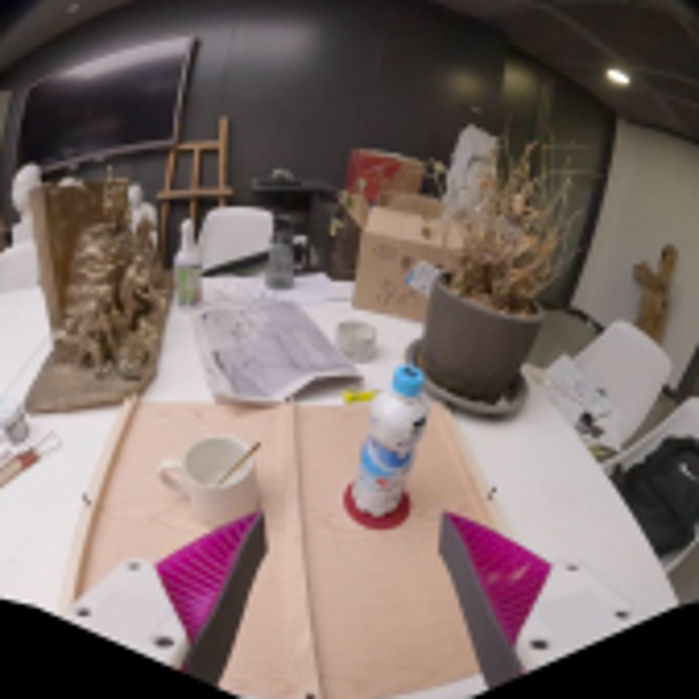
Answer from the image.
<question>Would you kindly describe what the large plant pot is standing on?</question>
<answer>The plant pot is standing on a saucer on a white table.</answer>
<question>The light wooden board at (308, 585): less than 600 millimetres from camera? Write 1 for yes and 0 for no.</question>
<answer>1</answer>
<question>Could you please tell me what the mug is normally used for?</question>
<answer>It is normally used for drinking beverages such as coffee or tea.</answer>
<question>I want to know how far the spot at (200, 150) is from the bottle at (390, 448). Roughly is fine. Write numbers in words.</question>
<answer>two thousand four hundred one millimetres</answer>
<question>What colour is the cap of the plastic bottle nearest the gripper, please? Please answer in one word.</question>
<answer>Blue</answer>
